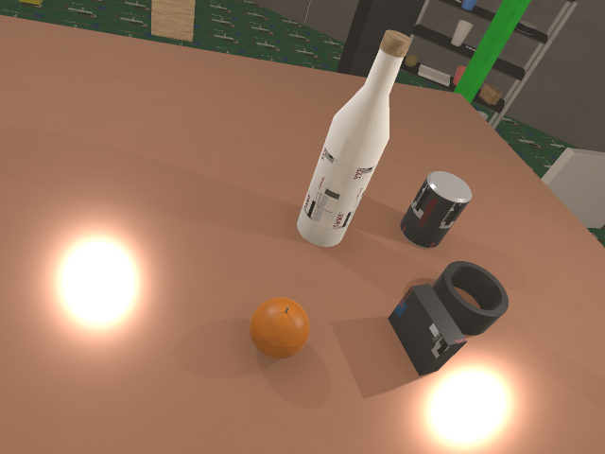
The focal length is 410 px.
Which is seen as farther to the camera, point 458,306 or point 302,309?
point 458,306

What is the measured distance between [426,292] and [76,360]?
1.294ft

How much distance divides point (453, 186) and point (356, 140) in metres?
0.217

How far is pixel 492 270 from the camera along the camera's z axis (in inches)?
26.77

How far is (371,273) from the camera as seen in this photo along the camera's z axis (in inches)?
23.65

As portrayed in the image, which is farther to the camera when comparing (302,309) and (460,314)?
(460,314)

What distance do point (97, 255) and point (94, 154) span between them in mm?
208

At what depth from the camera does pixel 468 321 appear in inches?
21.47

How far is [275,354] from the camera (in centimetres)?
43.3

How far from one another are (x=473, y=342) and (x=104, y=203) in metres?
0.544

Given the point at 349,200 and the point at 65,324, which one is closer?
the point at 65,324

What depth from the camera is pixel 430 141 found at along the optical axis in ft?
3.156

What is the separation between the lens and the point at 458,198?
0.602 m

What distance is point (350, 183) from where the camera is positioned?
1.748 ft

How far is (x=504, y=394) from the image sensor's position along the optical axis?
0.510m

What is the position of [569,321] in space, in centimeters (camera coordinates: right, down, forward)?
(42.1, 14.8, 63.9)

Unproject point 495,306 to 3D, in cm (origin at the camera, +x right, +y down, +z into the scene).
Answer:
(27.2, 11.2, 57.1)
